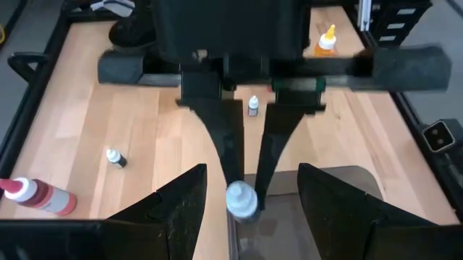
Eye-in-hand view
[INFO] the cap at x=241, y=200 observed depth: 12 cm.
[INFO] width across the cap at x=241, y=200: 2 cm.
